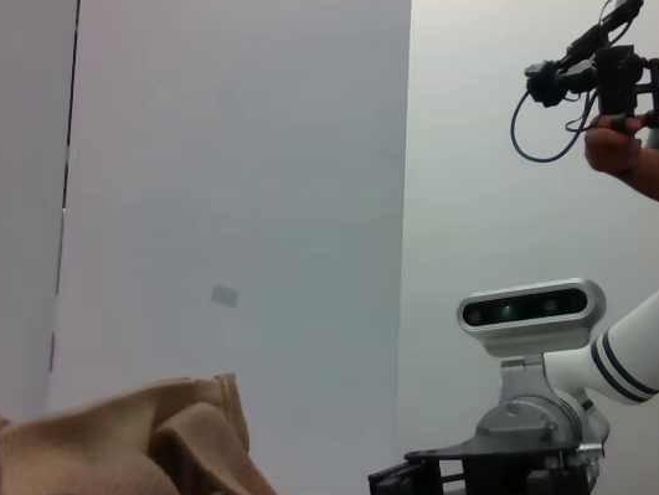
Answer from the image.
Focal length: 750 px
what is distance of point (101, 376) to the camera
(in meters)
0.888 m
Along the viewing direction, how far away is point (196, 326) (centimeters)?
88.8 cm
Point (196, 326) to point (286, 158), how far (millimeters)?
225 mm
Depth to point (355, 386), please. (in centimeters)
86.7 cm
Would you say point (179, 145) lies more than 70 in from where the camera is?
No
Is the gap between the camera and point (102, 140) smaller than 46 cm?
No
